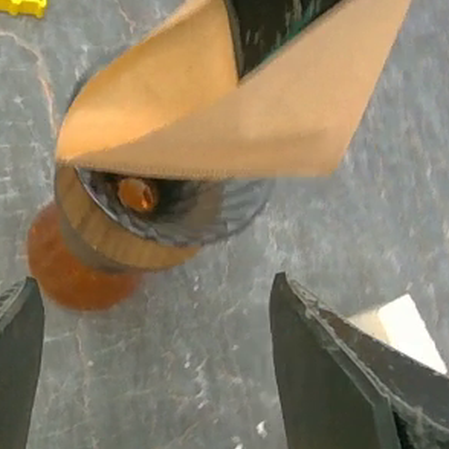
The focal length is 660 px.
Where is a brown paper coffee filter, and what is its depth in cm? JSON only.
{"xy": [168, 121], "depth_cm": 21.9}
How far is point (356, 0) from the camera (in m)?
0.193
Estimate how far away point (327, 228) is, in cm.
58.5
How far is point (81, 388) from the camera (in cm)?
46.9
